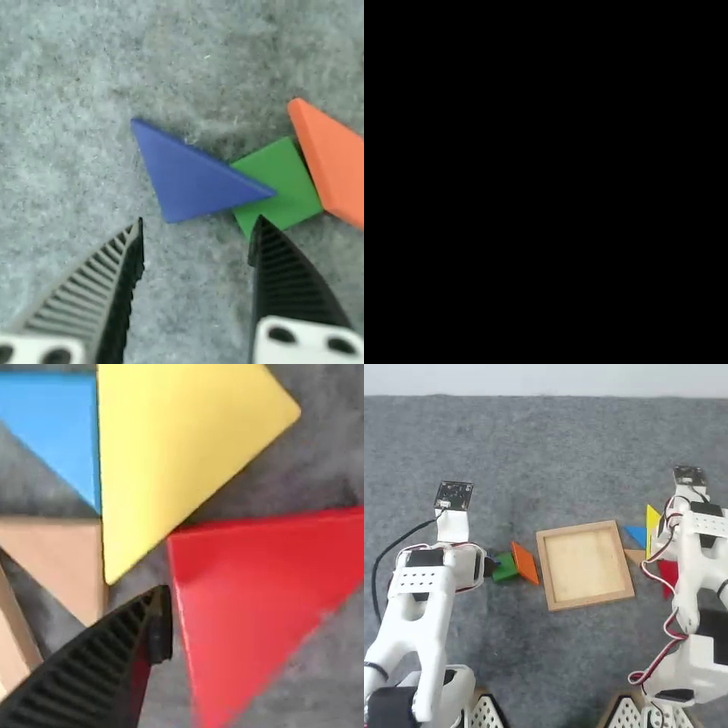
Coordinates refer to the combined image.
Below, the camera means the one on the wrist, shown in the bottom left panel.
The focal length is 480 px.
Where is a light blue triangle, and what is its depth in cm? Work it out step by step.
Pixel: (44, 425)
Opposite edges: (25, 445), (91, 373)
Size in the image = √((91 − 25)² + (445 − 373)²) = 98 px
Actual size ≈ 2.4 cm
Depth = focal length × actual size / size in the image = 480 × 2.4 / 98 = 11.8 cm
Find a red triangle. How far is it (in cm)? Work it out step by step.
Pixel: (273, 589)
Opposite edges: (207, 523), (316, 627)
Size in the image = √((316 − 207)² + (627 − 523)²) = 151 px
Actual size ≈ 4.2 cm
Depth = focal length × actual size / size in the image = 480 × 4.2 / 151 = 13.4 cm
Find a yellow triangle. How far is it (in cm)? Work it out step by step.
Pixel: (165, 407)
Opposite edges: (99, 427), (295, 421)
Size in the image = √((295 − 99)² + (427 − 421)²) = 196 px
Actual size ≈ 4.8 cm
Depth = focal length × actual size / size in the image = 480 × 4.8 / 196 = 11.8 cm
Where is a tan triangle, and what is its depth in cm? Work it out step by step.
Pixel: (56, 557)
Opposite edges: (32, 576), (84, 519)
Size in the image = √((84 − 32)² + (576 − 519)²) = 77 px
Actual size ≈ 2.2 cm
Depth = focal length × actual size / size in the image = 480 × 2.2 / 77 = 13.7 cm
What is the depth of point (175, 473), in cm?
12.2
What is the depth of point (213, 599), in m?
0.13
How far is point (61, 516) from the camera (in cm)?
13.5
